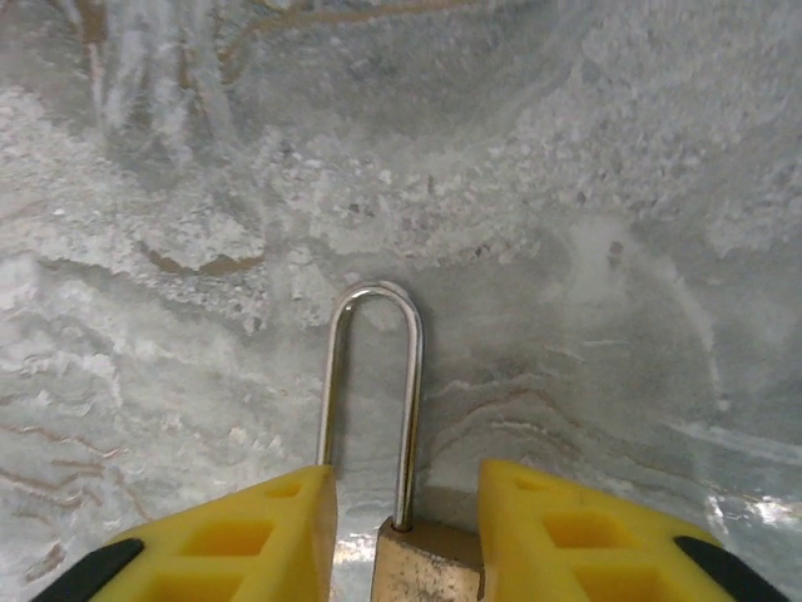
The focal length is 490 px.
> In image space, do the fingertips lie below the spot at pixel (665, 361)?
yep
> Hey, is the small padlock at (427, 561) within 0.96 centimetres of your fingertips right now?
nope
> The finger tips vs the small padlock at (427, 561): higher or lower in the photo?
higher
